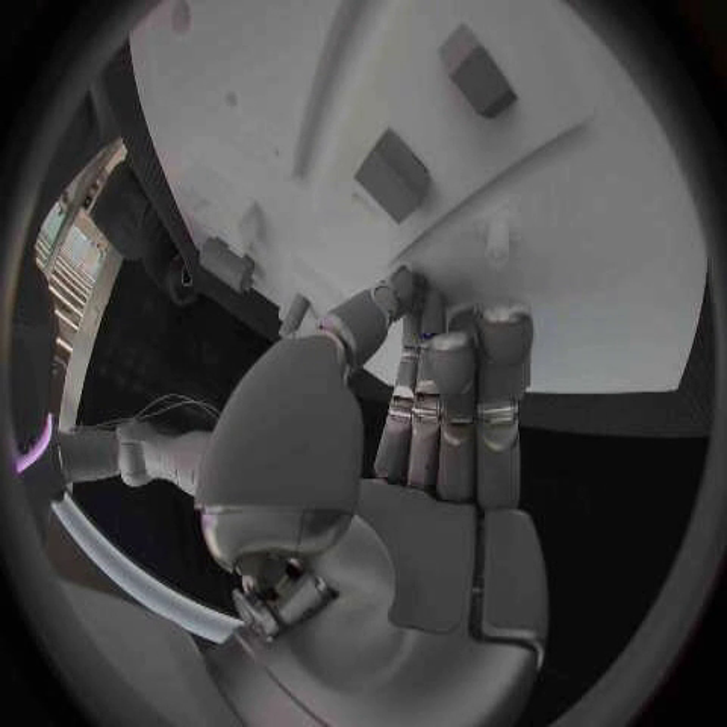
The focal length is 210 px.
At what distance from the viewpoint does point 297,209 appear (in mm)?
113

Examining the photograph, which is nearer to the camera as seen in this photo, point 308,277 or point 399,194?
point 399,194

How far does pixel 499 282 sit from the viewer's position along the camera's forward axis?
0.093 meters

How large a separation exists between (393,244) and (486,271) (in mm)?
51

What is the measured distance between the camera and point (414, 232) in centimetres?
8.8

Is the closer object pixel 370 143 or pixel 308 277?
pixel 370 143

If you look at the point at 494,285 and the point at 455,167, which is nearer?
the point at 455,167

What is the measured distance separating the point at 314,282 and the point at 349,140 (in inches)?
4.27

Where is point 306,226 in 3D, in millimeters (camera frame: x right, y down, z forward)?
(-40, -73, 123)

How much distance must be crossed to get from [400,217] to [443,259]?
0.155ft

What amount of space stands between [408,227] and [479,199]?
0.034 metres

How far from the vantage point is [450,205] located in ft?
0.222

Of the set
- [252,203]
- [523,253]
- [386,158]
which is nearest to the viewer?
[386,158]

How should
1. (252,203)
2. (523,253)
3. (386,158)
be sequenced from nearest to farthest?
(386,158) < (523,253) < (252,203)

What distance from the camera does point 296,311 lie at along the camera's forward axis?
6.93 inches

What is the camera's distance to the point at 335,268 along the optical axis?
149 mm

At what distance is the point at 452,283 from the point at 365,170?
3.05 inches

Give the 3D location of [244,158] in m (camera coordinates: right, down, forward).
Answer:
(-0.072, -0.097, 0.086)

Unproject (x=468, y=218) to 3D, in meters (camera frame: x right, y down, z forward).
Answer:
(0.044, -0.050, 0.075)

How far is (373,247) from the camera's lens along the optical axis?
0.370 feet

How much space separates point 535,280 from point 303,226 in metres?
0.139

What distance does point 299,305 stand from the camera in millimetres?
177

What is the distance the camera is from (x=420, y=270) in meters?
0.115
